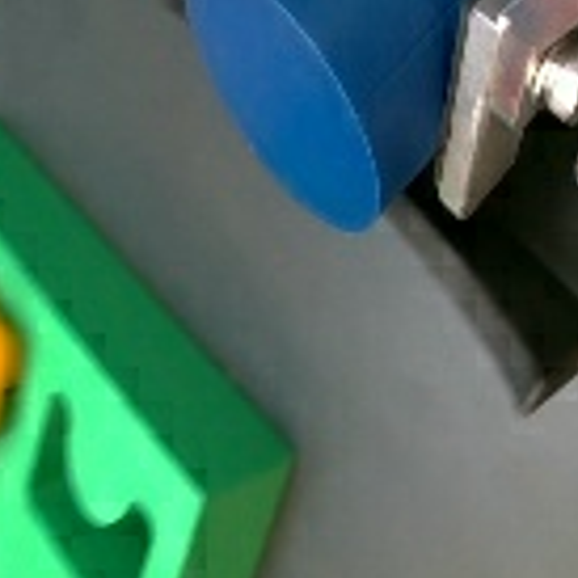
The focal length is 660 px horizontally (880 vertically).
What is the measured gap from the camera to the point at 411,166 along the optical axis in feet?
0.428

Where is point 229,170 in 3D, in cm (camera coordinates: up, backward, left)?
(3.5, -26.2, 2.3)

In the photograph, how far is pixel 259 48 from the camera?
13.0cm

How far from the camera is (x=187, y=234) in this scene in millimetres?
276

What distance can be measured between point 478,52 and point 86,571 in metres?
0.207

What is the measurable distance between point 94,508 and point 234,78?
0.464ft

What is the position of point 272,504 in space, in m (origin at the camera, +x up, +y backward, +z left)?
(-0.058, -0.247, 0.006)

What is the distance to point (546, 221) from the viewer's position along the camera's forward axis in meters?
0.183

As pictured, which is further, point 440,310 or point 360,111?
point 440,310

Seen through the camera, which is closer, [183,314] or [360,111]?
[360,111]

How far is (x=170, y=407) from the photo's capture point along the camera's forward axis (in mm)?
237

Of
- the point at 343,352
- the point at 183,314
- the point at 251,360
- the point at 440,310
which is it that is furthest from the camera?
the point at 183,314

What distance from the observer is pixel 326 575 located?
242 millimetres

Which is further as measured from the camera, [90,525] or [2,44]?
[2,44]

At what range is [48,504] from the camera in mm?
265

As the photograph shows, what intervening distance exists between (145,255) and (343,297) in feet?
0.333

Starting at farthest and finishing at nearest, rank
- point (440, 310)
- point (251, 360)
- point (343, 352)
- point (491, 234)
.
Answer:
1. point (251, 360)
2. point (343, 352)
3. point (440, 310)
4. point (491, 234)

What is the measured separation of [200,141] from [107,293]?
0.060 m

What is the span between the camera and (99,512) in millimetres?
237

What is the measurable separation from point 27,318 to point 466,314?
18.1 cm

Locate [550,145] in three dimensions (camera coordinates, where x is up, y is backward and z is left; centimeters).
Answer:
(3.0, -18.1, -7.4)

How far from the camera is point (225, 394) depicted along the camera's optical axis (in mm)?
256

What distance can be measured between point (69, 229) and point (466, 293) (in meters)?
0.211
